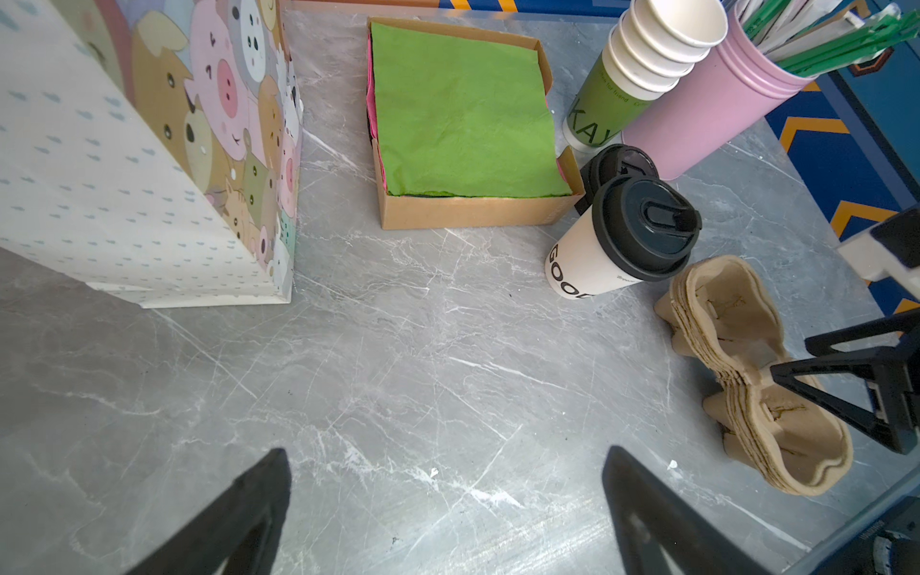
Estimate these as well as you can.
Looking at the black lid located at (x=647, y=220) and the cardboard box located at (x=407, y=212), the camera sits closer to the black lid.
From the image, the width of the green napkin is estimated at 193 mm.
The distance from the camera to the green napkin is 336 mm.
